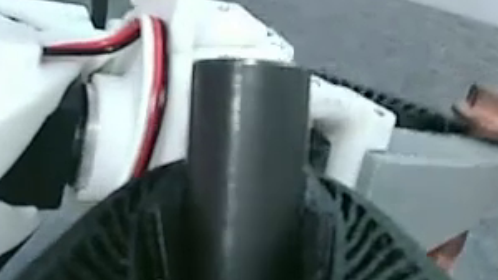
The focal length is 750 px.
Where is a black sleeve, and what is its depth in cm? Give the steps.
Pixel: (248, 169)
Edges: (187, 182), (305, 185)
Size in pixels = √((305 - 187)² + (185 - 182)²) = 118 px
Physical size ≈ 1.8 cm
Depth = focal length · physical size / size in pixels = 750 · 1.8 / 118 = 11.4 cm
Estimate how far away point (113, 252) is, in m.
0.10
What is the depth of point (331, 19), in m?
0.55
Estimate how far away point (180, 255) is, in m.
0.12
